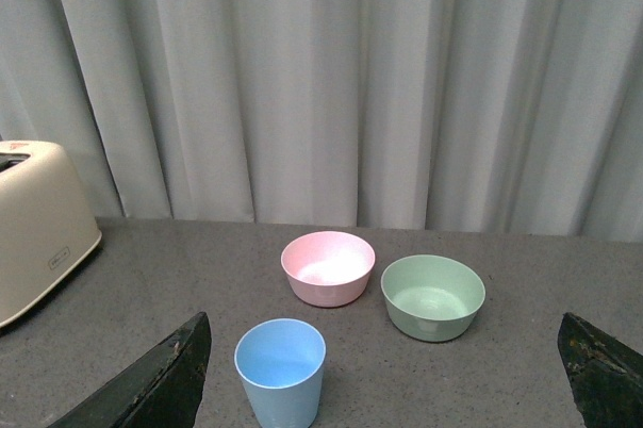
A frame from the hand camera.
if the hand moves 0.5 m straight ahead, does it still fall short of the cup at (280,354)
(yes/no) No.
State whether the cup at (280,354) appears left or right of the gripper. left
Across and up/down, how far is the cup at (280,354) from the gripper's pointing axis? 0.067 m to the left / 0.239 m down.
